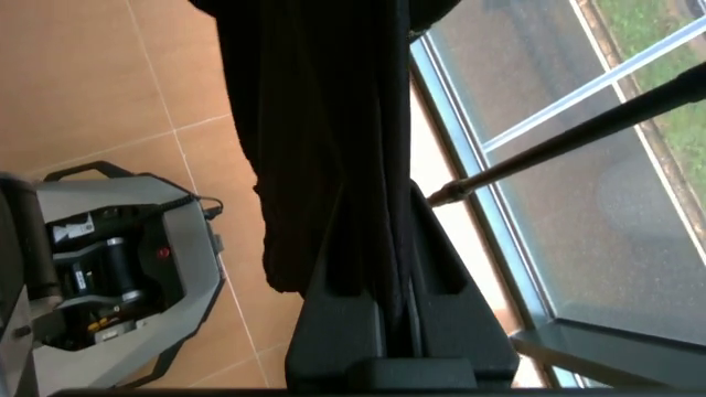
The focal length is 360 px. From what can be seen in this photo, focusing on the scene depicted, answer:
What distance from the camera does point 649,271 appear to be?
3.449 ft

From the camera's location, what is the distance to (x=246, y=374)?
3.783 feet

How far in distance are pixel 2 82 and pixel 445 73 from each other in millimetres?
1553

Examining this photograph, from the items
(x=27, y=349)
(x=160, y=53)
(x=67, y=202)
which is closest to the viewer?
(x=27, y=349)

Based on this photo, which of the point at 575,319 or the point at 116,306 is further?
the point at 575,319

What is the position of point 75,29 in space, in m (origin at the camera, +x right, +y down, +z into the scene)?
(-0.954, -0.587, 1.204)

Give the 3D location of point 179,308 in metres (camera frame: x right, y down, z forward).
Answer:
(-0.466, 0.291, 0.949)

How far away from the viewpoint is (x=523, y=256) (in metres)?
1.430

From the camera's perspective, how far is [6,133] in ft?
3.620

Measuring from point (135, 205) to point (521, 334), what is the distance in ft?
4.630

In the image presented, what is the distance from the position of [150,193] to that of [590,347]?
1420mm

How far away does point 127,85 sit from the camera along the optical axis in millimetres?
1214

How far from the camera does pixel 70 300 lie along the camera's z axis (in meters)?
0.803

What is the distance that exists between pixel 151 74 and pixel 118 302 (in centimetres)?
77.9

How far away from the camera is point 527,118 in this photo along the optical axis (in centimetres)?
124.0

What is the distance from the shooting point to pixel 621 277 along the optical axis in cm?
114.1

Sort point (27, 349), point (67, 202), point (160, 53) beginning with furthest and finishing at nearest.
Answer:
point (160, 53), point (67, 202), point (27, 349)

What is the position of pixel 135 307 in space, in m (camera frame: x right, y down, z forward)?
(-0.597, 0.294, 0.965)

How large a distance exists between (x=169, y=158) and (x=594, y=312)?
5.222 feet

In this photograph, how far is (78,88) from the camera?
117.7 centimetres

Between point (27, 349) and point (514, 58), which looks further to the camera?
point (514, 58)

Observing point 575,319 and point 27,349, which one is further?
point 575,319

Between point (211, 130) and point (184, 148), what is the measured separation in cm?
10.8
